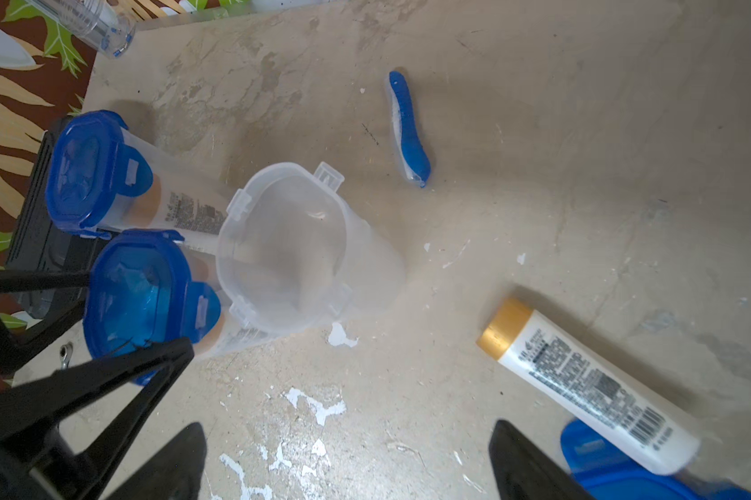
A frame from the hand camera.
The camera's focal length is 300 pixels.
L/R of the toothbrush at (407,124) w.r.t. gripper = Right.
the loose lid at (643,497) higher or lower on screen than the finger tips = Lower.
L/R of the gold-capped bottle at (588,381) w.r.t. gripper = Right.
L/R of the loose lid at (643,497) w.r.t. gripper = Right.
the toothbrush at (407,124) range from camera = 10.5 in.
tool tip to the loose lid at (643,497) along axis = 1.9 in.
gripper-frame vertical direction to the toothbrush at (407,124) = Up.
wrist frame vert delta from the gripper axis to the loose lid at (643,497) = Down: 4.6 in.
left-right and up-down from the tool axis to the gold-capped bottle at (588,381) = Right: 5.9 in / down: 2.2 in.
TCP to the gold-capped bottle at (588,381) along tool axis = 3.1 in.
